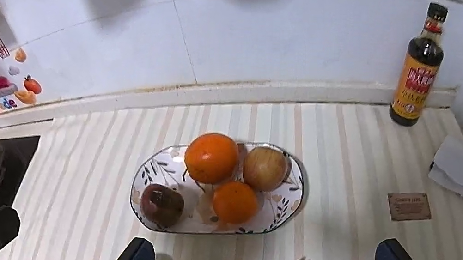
(1) Is the x-value of the pale apple at (265, 168) larger than that of the small brown card at (408, 206) in the image?
Solution: No
(2) If the camera were centred on the sauce bottle at (418, 74) and should pan to centre the dark red apple at (161, 205), which pan direction would be an error, left or right?
Solution: Right
(3) If tape were laid horizontally from the left edge of the picture, which would it reach only using more tape, the sauce bottle at (418, 74) or the pale apple at (265, 168)?
Solution: The sauce bottle
(4) Reading the photo as a north-up map, which of the small brown card at (408, 206) or the sauce bottle at (418, 74) would you reach first when walking in from its northern edge?
Solution: The sauce bottle
